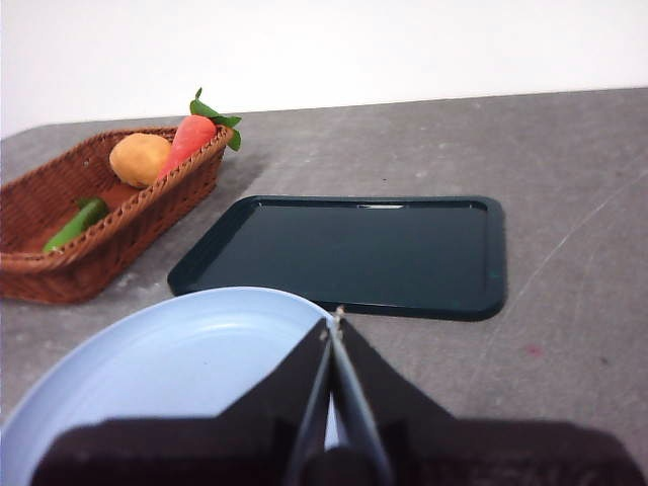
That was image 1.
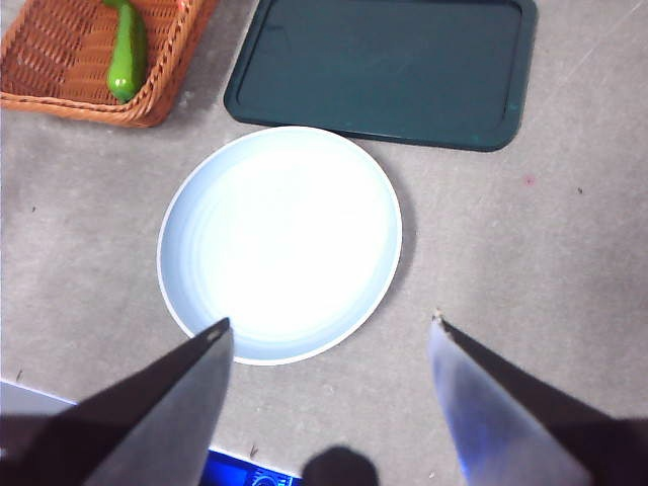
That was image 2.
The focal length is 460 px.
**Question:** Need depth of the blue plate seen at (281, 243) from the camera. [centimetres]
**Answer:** about 38.2 cm

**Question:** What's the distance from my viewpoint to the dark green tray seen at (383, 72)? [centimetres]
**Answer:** about 41.6 cm

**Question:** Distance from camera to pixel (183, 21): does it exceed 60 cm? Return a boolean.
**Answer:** false

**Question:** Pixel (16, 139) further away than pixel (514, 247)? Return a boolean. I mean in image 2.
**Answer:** true

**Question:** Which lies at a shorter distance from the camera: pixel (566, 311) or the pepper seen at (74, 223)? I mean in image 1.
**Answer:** pixel (566, 311)

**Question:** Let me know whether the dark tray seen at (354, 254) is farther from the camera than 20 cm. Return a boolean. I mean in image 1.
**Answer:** true

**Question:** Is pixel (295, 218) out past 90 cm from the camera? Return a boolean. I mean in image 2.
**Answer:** false

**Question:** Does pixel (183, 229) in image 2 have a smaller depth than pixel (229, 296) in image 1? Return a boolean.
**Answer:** false

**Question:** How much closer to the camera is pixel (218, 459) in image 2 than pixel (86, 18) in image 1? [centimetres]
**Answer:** 45.8 cm

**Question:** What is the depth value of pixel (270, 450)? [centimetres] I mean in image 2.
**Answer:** about 32.8 cm

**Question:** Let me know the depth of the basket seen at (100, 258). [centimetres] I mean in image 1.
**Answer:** about 36.8 cm

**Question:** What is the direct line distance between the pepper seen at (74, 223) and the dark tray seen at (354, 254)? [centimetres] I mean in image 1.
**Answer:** about 25.2 cm

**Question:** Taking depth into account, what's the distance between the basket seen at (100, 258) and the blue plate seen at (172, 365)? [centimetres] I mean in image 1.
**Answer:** about 12.2 cm

